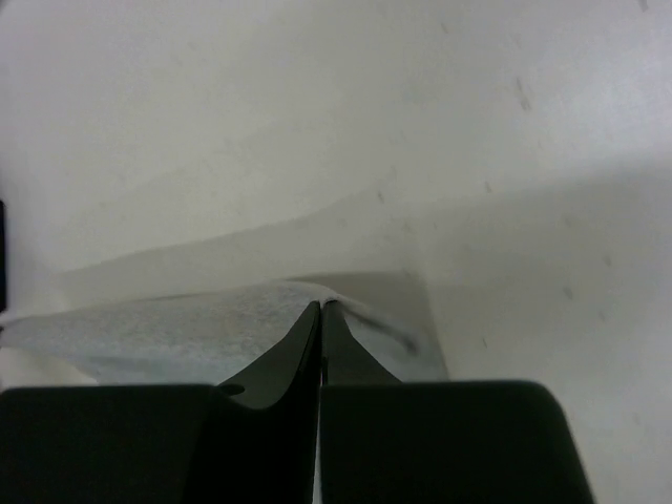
Q: Estimate, in the real 3D scene, the distance from point 369,204 to point 617,221. Use cm. No need to be exact.
A: Around 11 centimetres.
Q: please estimate depth for point 369,204
Use cm. No need to be exact.
A: Around 21 centimetres.
Q: In terms of distance from the camera, by what margin does point 45,49 exceed point 203,30? Use cm. No need to be exact.
A: Around 10 centimetres.
Q: Measure how far point 203,30 and point 45,49 are from each other. Use cm. No need to be exact.
A: Around 20 centimetres.
